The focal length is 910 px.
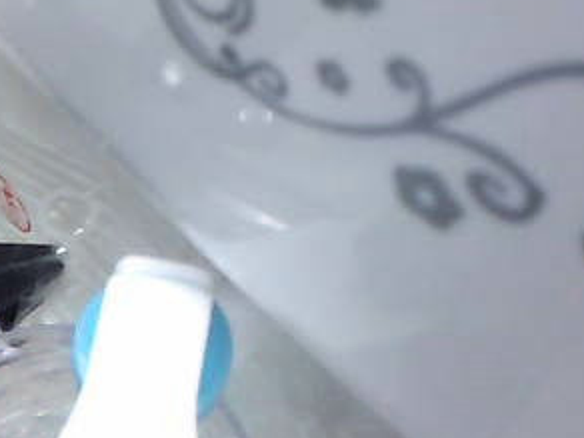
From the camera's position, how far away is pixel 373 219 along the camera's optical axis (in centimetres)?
8.2

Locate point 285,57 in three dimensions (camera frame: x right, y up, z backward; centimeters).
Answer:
(-0.1, 1.4, -7.7)

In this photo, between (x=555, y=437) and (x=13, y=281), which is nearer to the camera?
(x=555, y=437)

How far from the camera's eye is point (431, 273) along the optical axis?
8.1cm

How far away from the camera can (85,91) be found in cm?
10.6

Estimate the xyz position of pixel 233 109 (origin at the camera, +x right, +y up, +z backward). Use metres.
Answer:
(-0.006, 0.011, -0.087)

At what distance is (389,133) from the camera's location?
7.4cm

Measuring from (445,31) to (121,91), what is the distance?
47 mm

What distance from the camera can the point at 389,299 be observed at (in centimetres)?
8.8

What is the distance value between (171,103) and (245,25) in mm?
19

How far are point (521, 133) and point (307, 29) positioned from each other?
0.019 m

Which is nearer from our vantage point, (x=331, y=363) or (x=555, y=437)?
(x=555, y=437)

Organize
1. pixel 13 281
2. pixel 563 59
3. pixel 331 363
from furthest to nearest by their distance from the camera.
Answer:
pixel 13 281, pixel 331 363, pixel 563 59

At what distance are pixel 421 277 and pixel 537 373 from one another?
1.2 cm

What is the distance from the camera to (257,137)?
87 millimetres

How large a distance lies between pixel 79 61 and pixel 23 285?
122mm

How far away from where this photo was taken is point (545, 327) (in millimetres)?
75

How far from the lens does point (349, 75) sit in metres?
0.073

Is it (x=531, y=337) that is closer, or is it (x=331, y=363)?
(x=531, y=337)

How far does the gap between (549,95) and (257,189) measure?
3.8cm

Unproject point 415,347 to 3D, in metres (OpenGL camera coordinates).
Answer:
(0.012, -0.012, -0.090)

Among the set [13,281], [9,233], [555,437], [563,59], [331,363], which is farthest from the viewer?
[9,233]

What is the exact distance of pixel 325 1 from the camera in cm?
7.0
